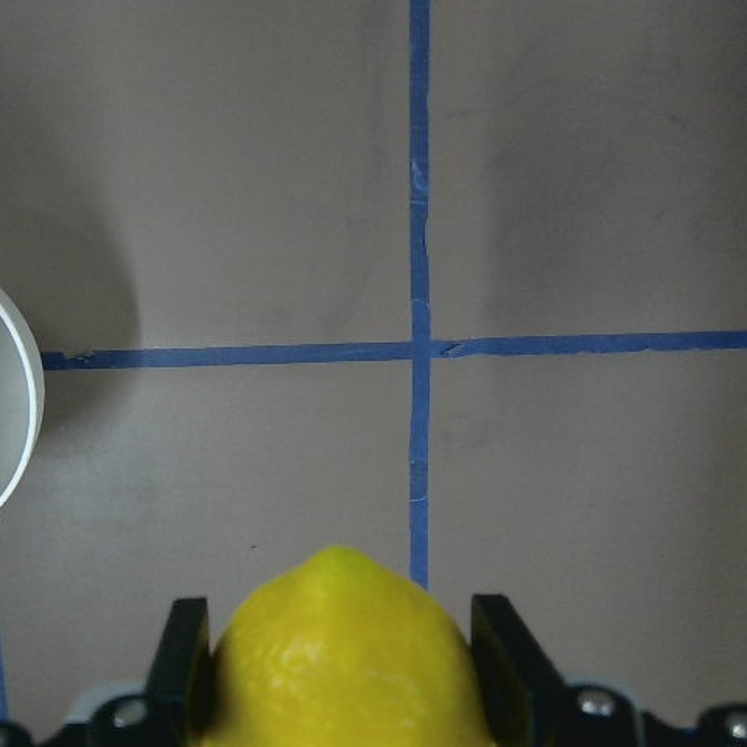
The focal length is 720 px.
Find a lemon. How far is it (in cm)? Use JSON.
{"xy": [338, 654], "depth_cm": 13.5}
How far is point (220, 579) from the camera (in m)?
0.410
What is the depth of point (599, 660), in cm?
42.2
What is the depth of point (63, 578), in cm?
41.0
